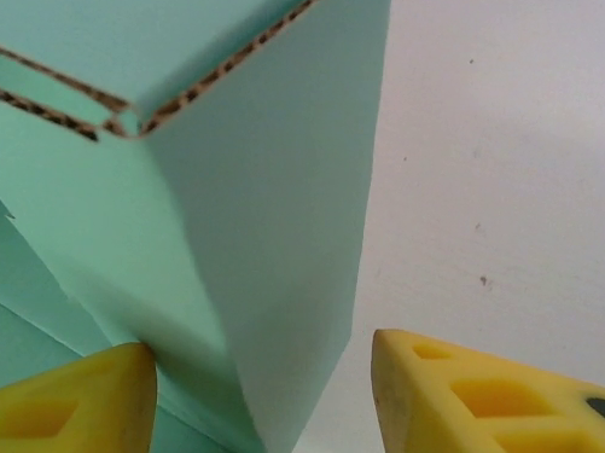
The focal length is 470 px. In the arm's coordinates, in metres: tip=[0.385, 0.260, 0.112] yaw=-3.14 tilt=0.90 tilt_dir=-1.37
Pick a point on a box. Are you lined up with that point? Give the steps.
Box: at (260, 202)
Where the gripper would land, going straight down: (254, 356)
Offset right in the picture ≈ 0.010 m
Offset up in the picture ≈ 0.017 m
Picture right, in the arm's axes = (cos(yaw), sin(yaw)) = (cos(-3.14), sin(-3.14)) = (-1.000, -0.002)
Picture up, in the arm's axes = (-sin(yaw), cos(yaw)) = (0.002, -1.000)
Move = offset right × picture right + offset up × picture up = 0.010 × (-1.000, -0.002) + 0.017 × (0.002, -1.000) = (-0.010, -0.017) m
Target = tip + move = (0.385, 0.260) + (-0.010, -0.017) = (0.375, 0.243) m
Length of the move = √((-0.010)² + (-0.017)²) = 0.01972 m
Lined up (within 0.02 m)? 0.01972 < 0.02, so yes
